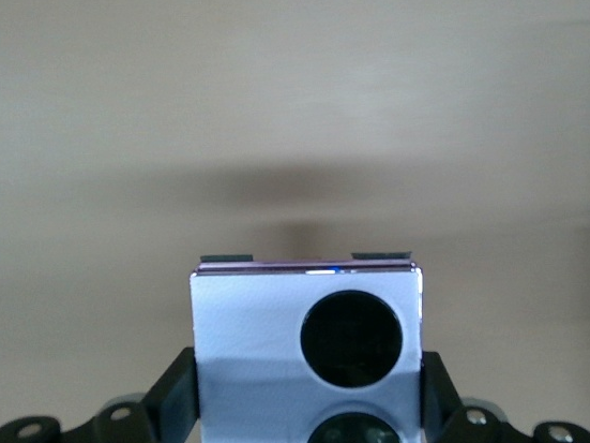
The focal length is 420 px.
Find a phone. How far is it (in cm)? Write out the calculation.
Location: (309, 349)
Endpoints: (196, 361), (420, 361)
Apparent size = 420 - 196 = 224 px
Physical size ≈ 7.2 cm
Depth = focal length × physical size / apparent size = 420 × 7.2 / 224 = 13.5 cm
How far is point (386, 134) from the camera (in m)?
0.299
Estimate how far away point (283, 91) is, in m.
0.292
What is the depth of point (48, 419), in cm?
10.4
